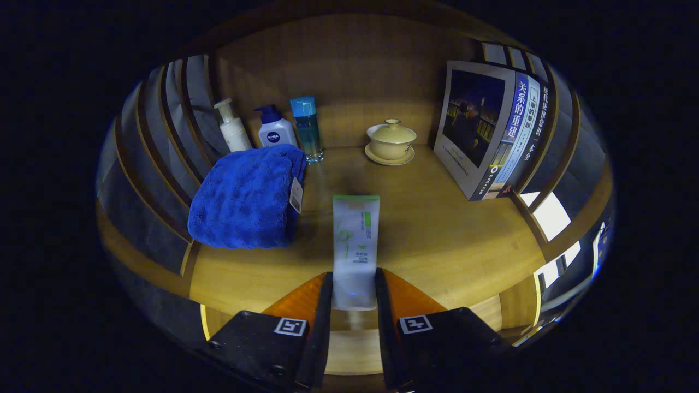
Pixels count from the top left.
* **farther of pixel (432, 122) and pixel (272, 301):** pixel (432, 122)
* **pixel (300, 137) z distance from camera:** 292 millimeters
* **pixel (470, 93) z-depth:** 176 millimeters
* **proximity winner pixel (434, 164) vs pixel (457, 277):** pixel (457, 277)
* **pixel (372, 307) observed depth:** 118 millimeters
